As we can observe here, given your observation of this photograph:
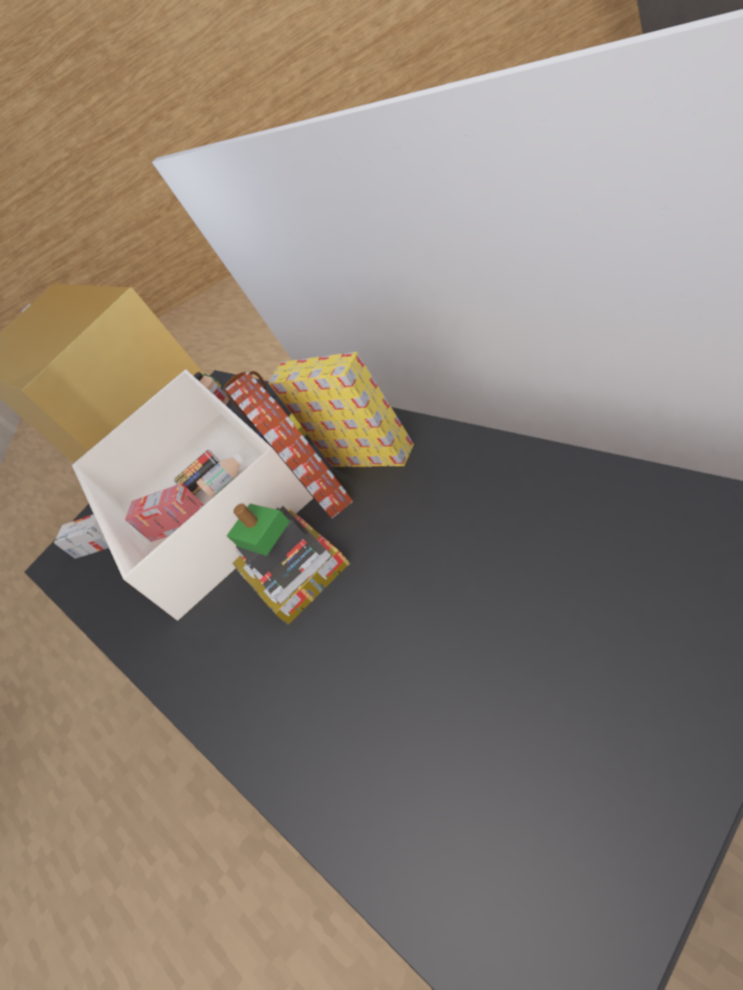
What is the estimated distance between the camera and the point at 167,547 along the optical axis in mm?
1361

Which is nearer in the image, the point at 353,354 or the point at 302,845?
the point at 302,845

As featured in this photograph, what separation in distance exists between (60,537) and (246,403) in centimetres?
80.2

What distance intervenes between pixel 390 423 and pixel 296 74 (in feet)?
11.899

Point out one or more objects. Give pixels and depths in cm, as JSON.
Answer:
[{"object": "cylinder", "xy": [245, 515], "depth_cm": 124.6}]

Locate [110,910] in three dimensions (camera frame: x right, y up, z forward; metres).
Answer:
(-0.779, -1.241, 1.977)

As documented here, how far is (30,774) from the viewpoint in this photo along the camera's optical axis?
250.2 cm

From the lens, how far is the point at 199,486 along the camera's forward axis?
1703 millimetres

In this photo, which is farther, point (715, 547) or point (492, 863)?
point (715, 547)

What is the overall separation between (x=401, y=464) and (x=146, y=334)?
1.712m

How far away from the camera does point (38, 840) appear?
2.279 m

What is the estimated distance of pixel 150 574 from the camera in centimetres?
136.6

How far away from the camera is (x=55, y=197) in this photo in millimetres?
4320

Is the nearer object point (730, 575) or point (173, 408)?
point (730, 575)

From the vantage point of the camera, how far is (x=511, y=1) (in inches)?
154.77

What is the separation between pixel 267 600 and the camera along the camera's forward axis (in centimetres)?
128.9

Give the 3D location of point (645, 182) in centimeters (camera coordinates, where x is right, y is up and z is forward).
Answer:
(42.5, 48.5, 102.5)

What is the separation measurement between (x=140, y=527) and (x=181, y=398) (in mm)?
416
